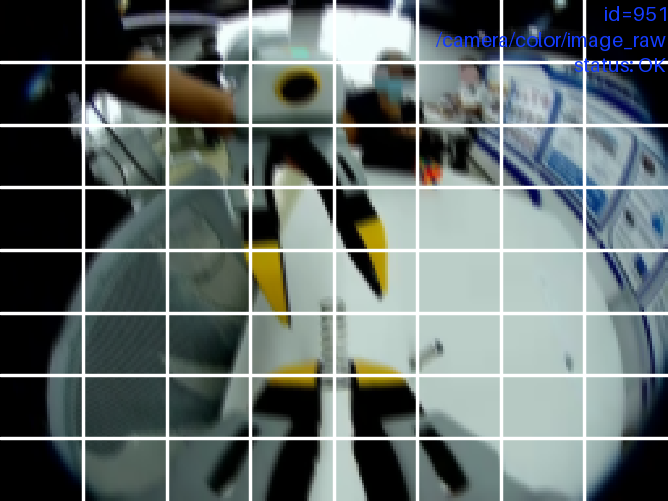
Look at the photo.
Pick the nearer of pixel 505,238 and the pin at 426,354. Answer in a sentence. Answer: The nearer one is the pin at 426,354.
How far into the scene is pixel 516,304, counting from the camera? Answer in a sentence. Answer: Pixel 516,304 sits about 30.4 cm away.
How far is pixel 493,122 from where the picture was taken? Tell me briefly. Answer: 246.2 cm.
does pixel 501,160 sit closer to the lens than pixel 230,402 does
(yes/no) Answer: No.
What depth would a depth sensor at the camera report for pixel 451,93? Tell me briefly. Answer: Approximately 296.8 cm.
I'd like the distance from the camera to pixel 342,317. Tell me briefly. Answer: Estimated at 27.0 cm.
